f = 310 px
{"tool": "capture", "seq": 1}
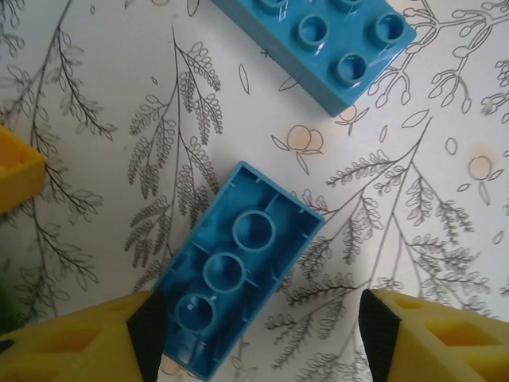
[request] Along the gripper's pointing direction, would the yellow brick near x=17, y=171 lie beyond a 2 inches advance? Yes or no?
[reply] no
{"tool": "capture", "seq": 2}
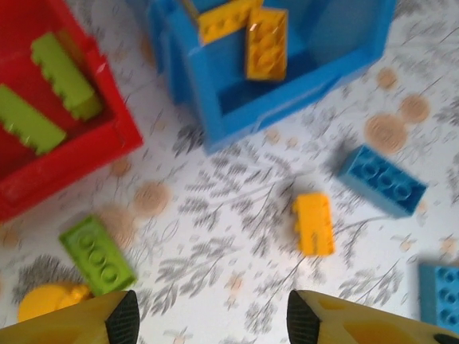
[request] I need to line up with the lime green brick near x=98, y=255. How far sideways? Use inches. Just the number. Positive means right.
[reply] -3.4
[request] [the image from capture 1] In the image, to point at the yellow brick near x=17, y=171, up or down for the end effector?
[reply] up
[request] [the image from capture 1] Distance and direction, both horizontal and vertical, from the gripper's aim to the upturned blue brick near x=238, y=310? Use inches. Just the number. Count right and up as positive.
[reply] (-0.3, -0.3)
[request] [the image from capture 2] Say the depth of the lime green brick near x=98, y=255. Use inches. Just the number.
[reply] 9.4
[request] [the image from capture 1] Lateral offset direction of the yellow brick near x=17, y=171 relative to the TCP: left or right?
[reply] left
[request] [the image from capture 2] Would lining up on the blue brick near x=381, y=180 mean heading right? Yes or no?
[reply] yes
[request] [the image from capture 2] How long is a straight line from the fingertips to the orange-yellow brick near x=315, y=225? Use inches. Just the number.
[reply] 6.3
